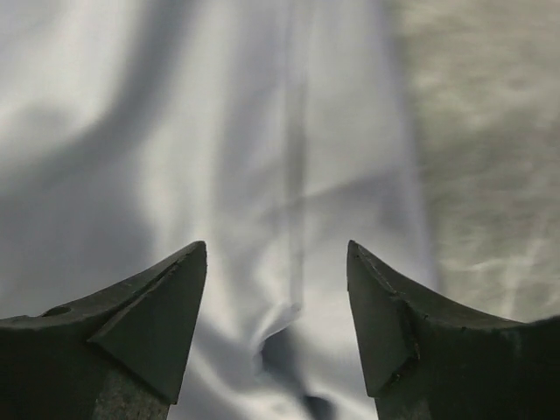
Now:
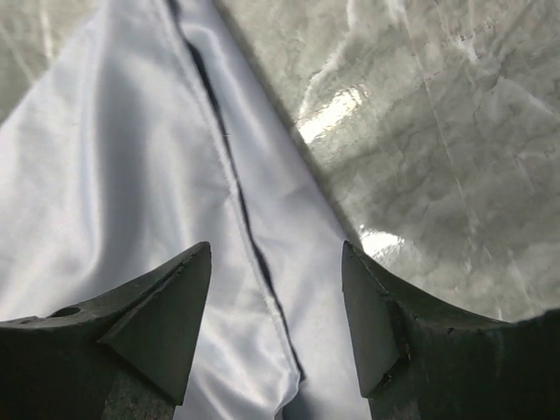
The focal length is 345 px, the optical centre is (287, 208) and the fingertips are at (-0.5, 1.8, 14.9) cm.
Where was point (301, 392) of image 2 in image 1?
[292, 324]
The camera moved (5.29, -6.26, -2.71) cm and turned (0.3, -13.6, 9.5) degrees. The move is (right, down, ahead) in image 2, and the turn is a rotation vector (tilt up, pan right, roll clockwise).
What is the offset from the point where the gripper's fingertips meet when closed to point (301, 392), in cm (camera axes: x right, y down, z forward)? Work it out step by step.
Match in image 1: (292, 324)
Lens distortion: small
Without the rotation = (292, 324) rotated by (-0.3, 13.6, -9.5) degrees = (396, 321)
Parallax in x = 396 − 301 = 95 px
Pixels from centre = 396 − 287 = 109 px
Depth = (focal length × move right − pixels from centre × move ahead) / parallax = (345 × 5.29 − 109 × (-2.71)) / 95 = (1825.05 − (-295.39)) / 95 = 2120.44 / 95 = 22.3 cm
Right of the camera = (x − centre x) × depth / focal length = (301 − 287) × 22.3 / 345 = 0.9 cm
Down from the camera = (y − centre y) × depth / focal length = (392 − 208) × 22.3 / 345 = 11.9 cm
From the fingertips = (right, down, depth) − fingertips = (0.9, 11.9, 22.3) − (-0.5, 1.8, 14.9) = (1.4, 10.1, 7.4) cm
If I closed now, would that point be between the fingertips? no
